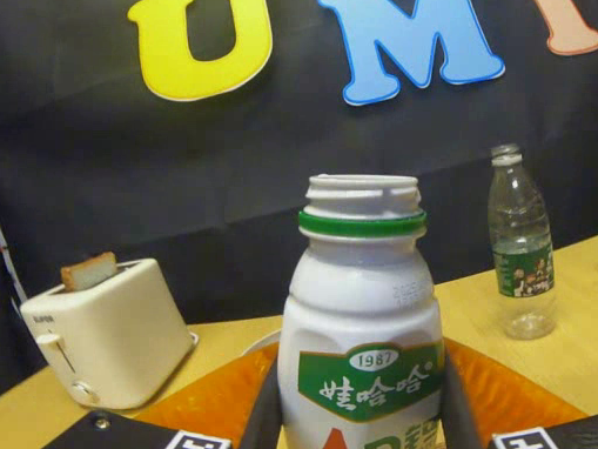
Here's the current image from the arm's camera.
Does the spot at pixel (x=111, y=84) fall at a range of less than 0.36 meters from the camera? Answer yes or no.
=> no
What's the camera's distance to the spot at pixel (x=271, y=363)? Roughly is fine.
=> around 0.13 meters
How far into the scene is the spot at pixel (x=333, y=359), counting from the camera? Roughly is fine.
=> around 0.10 meters
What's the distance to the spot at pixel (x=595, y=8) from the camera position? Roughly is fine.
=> around 0.60 meters
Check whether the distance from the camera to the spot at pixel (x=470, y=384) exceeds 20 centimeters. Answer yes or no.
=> no
